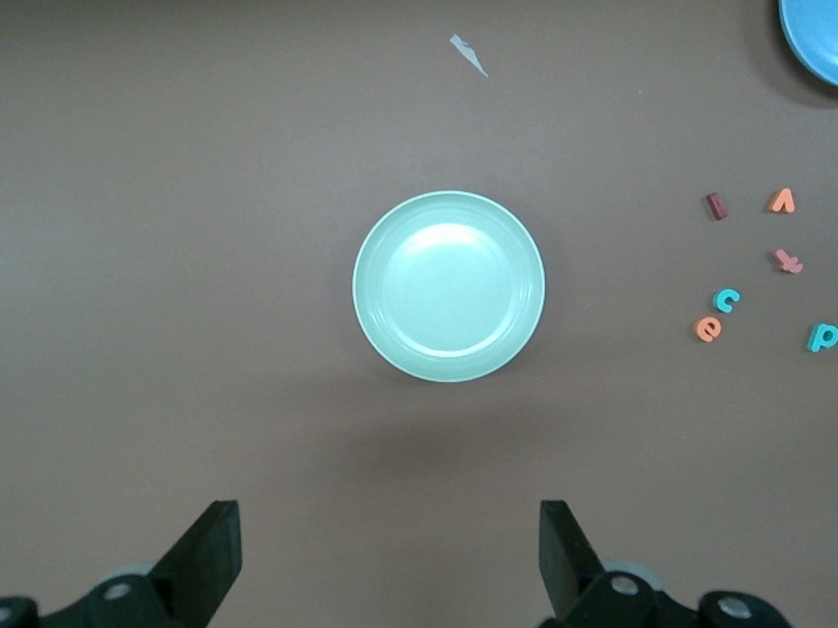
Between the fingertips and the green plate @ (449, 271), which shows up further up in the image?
The green plate @ (449, 271)
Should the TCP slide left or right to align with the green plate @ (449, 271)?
Right
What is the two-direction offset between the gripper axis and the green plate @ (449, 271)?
Right 38 millimetres / up 80 millimetres
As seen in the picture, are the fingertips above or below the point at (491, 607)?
Above
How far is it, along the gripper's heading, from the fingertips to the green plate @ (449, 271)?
Roughly 382 millimetres
